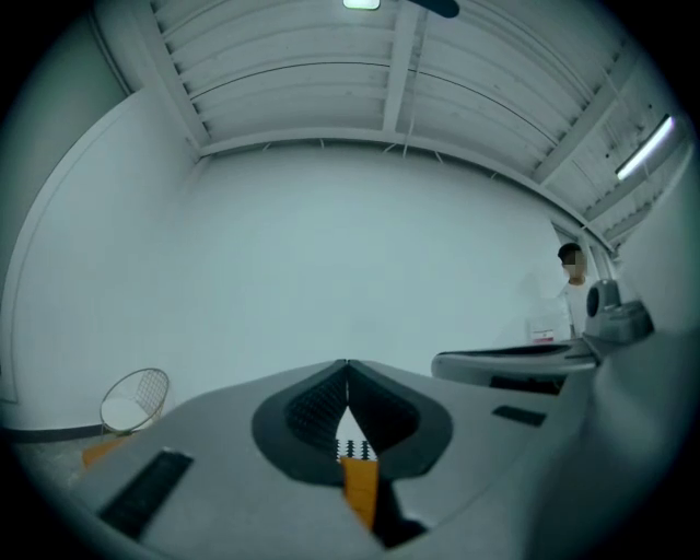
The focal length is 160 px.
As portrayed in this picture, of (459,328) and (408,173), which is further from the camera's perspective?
(408,173)

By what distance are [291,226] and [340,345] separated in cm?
72.6

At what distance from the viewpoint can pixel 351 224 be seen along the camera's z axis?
0.959 metres

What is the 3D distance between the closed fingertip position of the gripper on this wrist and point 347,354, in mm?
670

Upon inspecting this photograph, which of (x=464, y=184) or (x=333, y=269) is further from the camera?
(x=464, y=184)

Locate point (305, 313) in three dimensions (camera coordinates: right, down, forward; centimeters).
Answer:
(-20.6, 16.0, 77.9)

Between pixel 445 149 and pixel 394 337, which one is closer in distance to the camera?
pixel 394 337

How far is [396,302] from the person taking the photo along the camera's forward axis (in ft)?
2.638

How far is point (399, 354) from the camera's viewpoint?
716 millimetres

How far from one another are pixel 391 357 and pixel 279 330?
0.543 metres

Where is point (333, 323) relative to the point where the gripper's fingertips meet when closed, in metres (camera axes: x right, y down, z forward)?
(-0.080, 0.150, 0.657)

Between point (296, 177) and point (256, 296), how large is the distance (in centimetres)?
92.0

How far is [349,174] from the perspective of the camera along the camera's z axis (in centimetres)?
112.0

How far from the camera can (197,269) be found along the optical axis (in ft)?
2.734

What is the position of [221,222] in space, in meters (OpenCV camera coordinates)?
(-0.883, -0.405, 0.952)

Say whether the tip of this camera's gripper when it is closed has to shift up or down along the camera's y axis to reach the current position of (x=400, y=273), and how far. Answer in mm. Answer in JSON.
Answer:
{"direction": "up", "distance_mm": 89}

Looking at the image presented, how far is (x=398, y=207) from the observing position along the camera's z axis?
1.021 m

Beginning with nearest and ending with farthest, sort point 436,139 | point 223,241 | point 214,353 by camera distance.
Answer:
point 214,353 → point 223,241 → point 436,139

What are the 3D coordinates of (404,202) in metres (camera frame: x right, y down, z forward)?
(0.382, -0.532, 1.037)

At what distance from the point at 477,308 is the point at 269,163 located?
1877 millimetres

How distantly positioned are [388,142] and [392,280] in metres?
1.244

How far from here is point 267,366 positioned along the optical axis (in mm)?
687

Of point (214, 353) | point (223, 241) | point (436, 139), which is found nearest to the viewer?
point (214, 353)

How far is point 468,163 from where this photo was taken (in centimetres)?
127.3

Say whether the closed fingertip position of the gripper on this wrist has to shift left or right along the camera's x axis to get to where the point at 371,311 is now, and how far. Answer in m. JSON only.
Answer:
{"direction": "right", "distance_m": 0.104}

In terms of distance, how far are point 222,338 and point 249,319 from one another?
193mm

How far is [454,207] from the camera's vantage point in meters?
1.052
